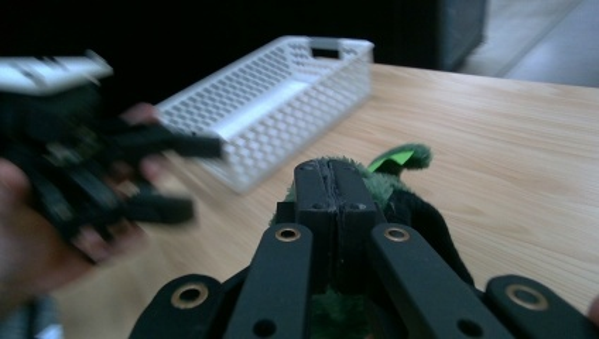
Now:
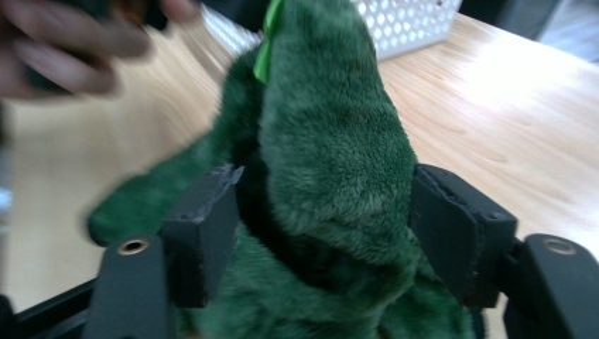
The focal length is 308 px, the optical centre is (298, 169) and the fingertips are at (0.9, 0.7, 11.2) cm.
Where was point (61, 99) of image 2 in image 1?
[94, 270]
